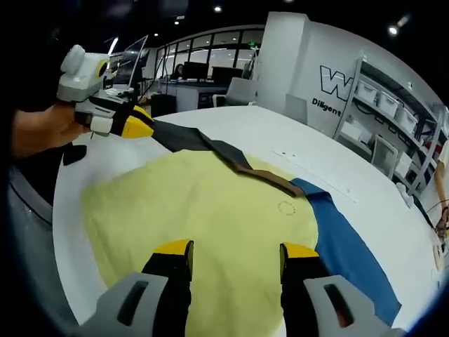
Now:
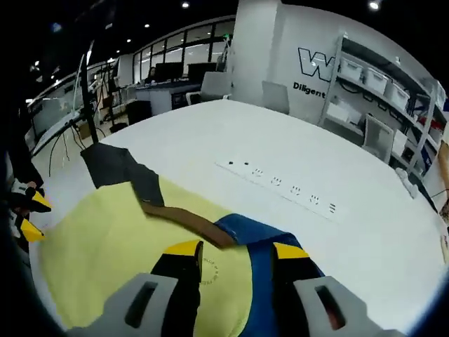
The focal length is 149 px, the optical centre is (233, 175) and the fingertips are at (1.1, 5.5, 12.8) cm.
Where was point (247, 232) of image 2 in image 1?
[308, 188]
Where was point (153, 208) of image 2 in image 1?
[244, 169]
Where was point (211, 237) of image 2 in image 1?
[290, 189]
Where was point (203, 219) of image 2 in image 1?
[282, 178]
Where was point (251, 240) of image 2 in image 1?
[311, 192]
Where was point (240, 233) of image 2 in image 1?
[305, 188]
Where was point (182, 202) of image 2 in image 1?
[265, 168]
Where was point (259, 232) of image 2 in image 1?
[314, 188]
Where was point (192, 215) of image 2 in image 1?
[275, 175]
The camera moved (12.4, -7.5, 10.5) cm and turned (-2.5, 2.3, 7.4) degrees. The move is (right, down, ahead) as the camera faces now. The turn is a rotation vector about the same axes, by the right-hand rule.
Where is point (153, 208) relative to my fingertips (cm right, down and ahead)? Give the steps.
In image 1: (244, 169)
Lens distortion: too large to triangulate
Depth by eye ≈ 18.9 cm
Right of the camera ≈ -11.4 cm
Down from the camera ≈ 4.6 cm
Offset = (right, down, depth) − fingertips = (-11.4, 4.6, 18.9) − (1.1, 5.5, 12.8) = (-12.5, -0.9, 6.1) cm
Between the fingers? no
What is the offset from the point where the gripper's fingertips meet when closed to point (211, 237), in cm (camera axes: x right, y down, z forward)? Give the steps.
In image 1: (290, 189)
Lens distortion: too large to triangulate
Depth by eye ≈ 17.0 cm
Right of the camera ≈ -2.6 cm
Down from the camera ≈ 7.6 cm
Offset = (right, down, depth) − fingertips = (-2.6, 7.6, 17.0) − (1.1, 5.5, 12.8) = (-3.7, 2.1, 4.2) cm
Between the fingers? no
